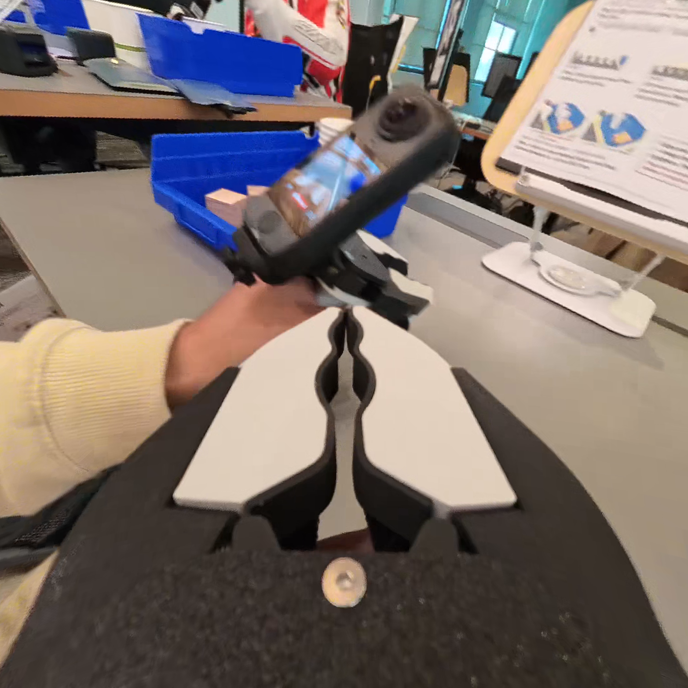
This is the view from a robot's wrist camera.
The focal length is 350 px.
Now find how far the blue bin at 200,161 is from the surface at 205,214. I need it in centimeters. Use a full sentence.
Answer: Taking depth into account, the surface at 205,214 and the blue bin at 200,161 are 12.4 centimeters apart.
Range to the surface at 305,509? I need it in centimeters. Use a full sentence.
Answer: Looking through the camera, the surface at 305,509 is about 7.2 centimeters away.
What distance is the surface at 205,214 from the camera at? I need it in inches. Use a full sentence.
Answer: The surface at 205,214 is at a depth of 15.7 inches.
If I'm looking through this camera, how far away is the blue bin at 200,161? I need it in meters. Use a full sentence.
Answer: From the lens, the blue bin at 200,161 is about 0.468 meters away.
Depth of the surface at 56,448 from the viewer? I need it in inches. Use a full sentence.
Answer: The estimated depth of the surface at 56,448 from the camera is 7.2 inches.
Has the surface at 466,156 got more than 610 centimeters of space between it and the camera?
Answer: no
